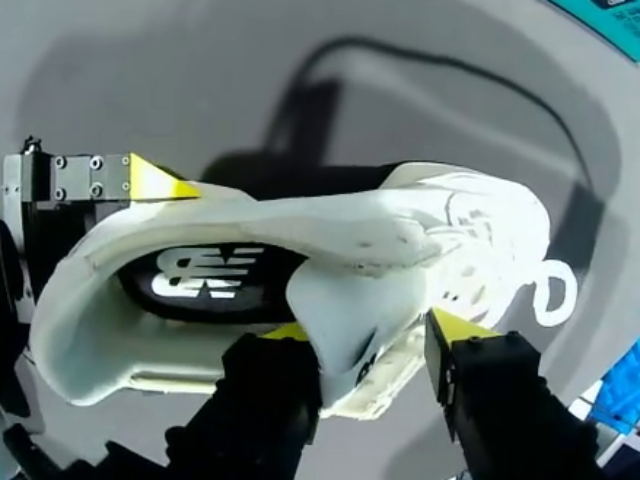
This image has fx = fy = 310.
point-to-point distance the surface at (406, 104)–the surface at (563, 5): 26.5 centimetres
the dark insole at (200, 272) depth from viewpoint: 14.7 centimetres
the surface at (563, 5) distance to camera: 18.5 centimetres
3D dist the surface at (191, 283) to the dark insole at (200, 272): 0.9 centimetres
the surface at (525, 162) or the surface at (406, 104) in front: the surface at (406, 104)
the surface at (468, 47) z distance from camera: 18.8 centimetres
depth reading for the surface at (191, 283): 14.8 centimetres
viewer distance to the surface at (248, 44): 16.1 centimetres
